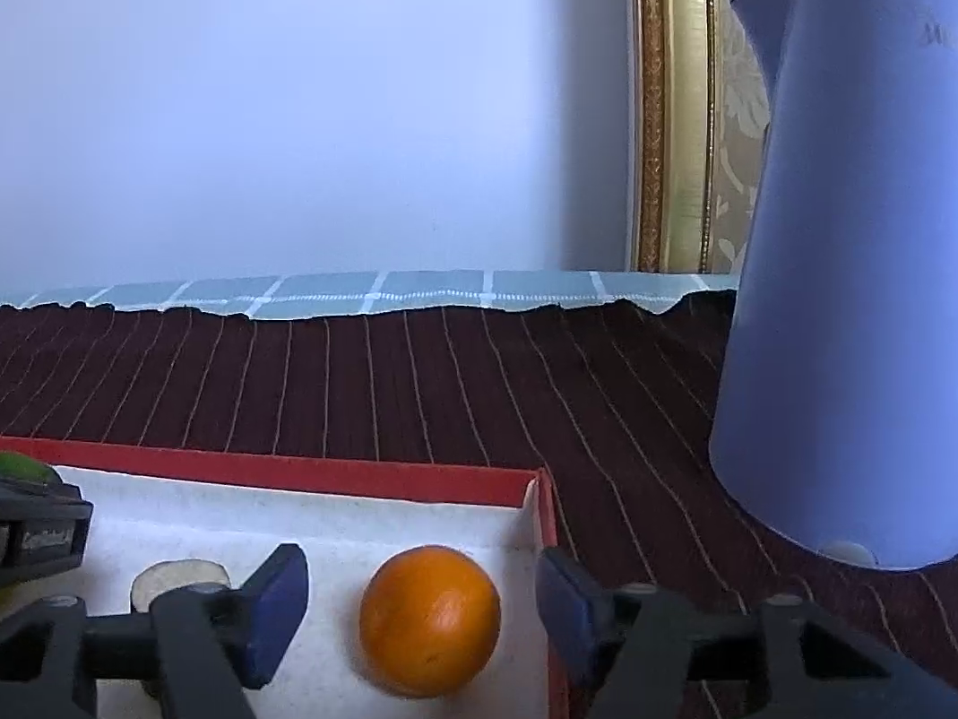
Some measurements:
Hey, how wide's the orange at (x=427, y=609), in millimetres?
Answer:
37
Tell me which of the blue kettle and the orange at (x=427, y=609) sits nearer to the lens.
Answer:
orange
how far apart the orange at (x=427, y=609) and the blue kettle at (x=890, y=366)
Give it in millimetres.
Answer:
176
